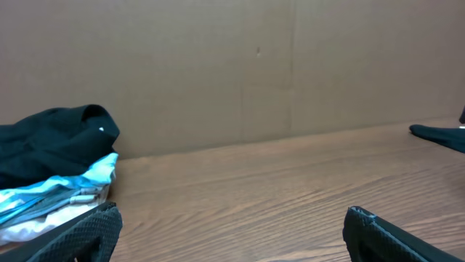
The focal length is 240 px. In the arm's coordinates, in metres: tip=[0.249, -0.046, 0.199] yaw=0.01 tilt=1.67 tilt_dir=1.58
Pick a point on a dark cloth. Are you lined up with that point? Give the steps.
Dark cloth: pixel (52, 145)
Where the gripper would land if lowered straight down: below the image
Error right in the image ≈ -0.301 m
Error up in the image ≈ 0.275 m
Image right, in the arm's axes = (cos(yaw), sin(yaw)) = (cos(0.01), sin(0.01)) = (1.000, 0.010)
Image up, in the arm's axes = (-sin(yaw), cos(yaw)) = (-0.010, 1.000)
Move = error right × image right + error up × image up = -0.301 × (1.000, 0.010) + 0.275 × (-0.010, 1.000) = (-0.304, 0.272) m
Target = tip + move = (0.249, -0.046) + (-0.304, 0.272) = (-0.055, 0.226) m
Length of the move = √((-0.304)² + 0.272²) = 0.408 m
Lined up (within 0.02 m)? 0.408 ≥ 0.02, so no
